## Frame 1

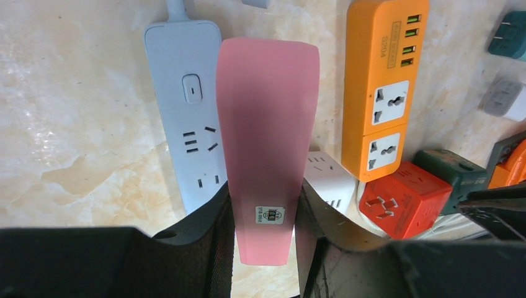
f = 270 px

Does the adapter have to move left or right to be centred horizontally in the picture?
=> left
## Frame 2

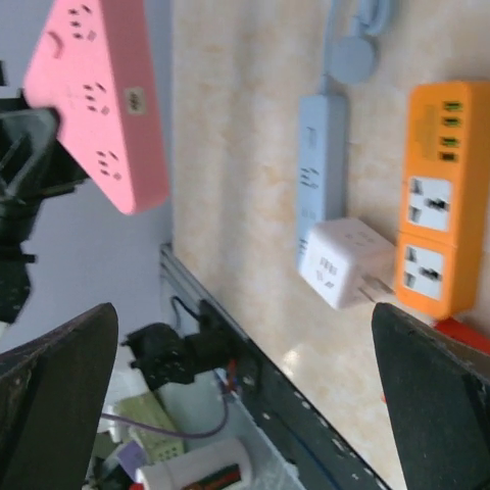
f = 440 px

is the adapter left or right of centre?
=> right
